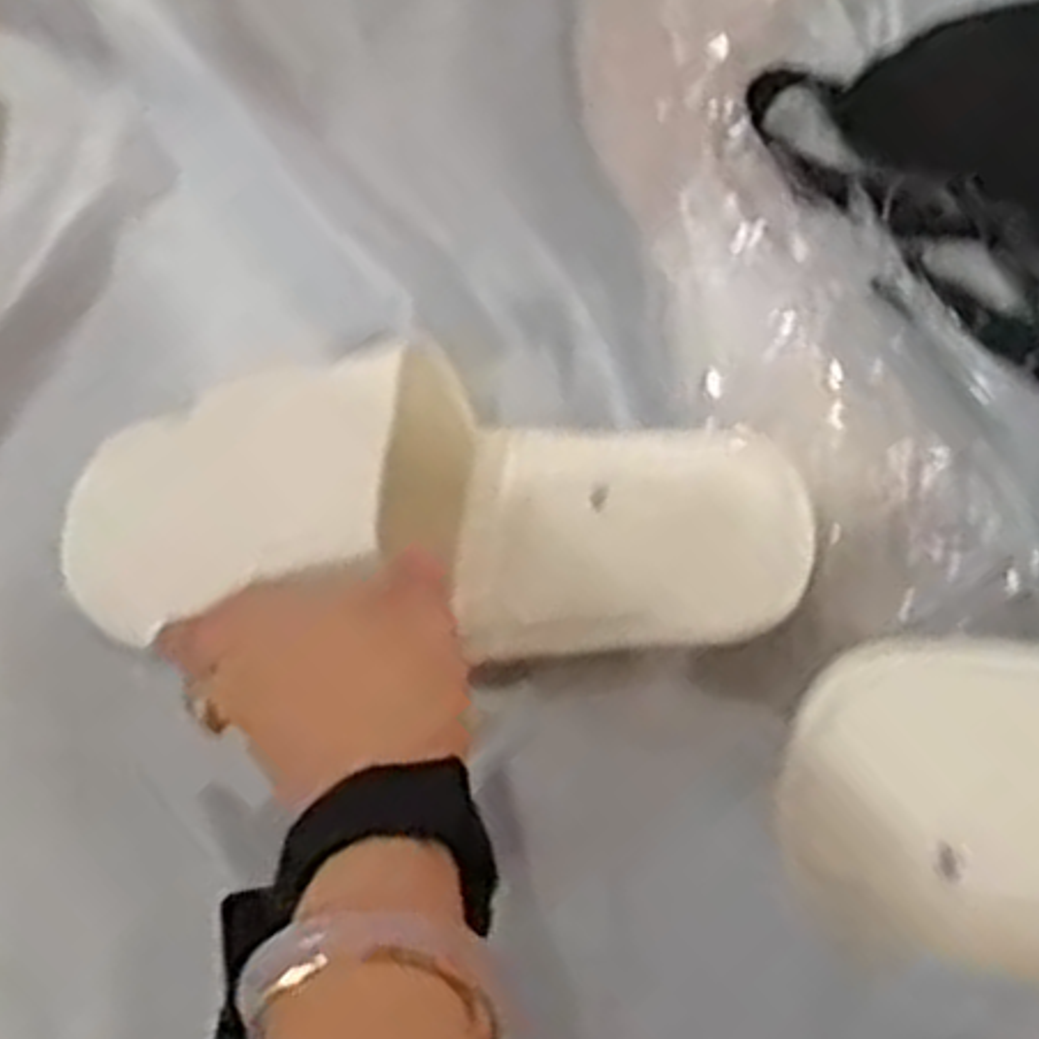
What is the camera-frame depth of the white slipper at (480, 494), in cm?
62.0
